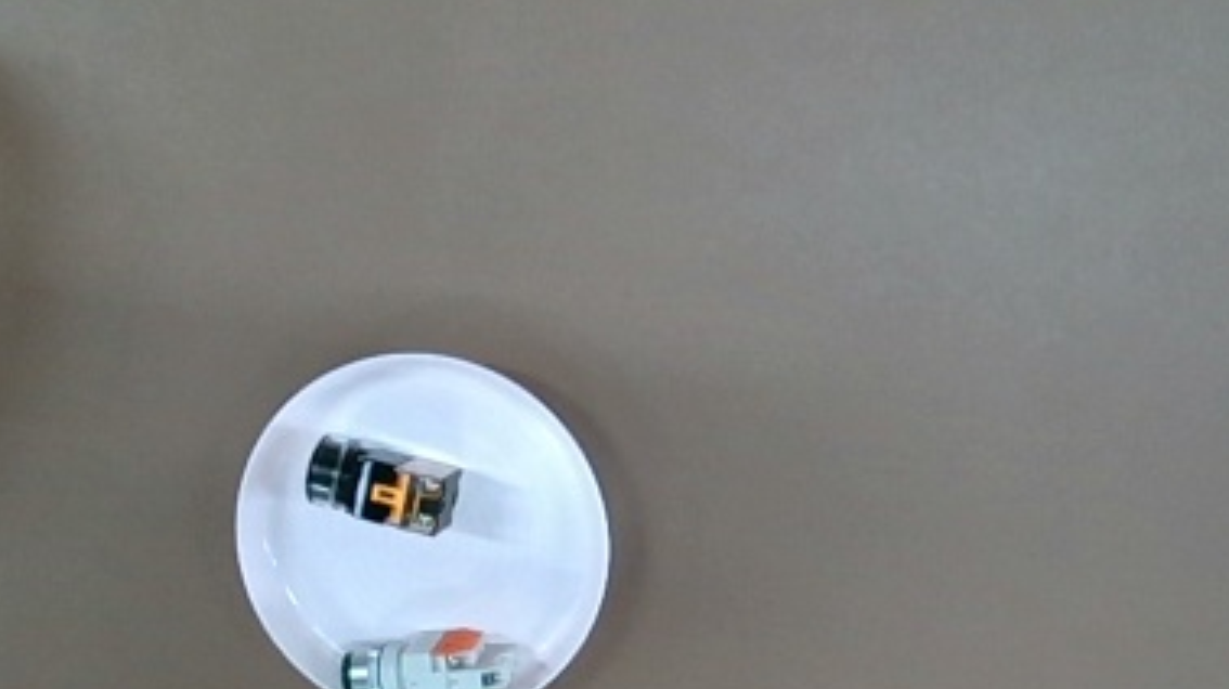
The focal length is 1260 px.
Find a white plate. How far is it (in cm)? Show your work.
Location: (515, 573)
Endpoints: (238, 539), (606, 539)
Span in the image = 606 - 238 = 368 px
Actual span ~ 18.2 cm
Depth = focal length * actual span / span in the image = 1260 * 18.2 / 368 = 62.3 cm
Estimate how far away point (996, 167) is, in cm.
56.6
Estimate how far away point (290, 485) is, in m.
0.619
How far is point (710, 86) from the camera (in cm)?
57.0
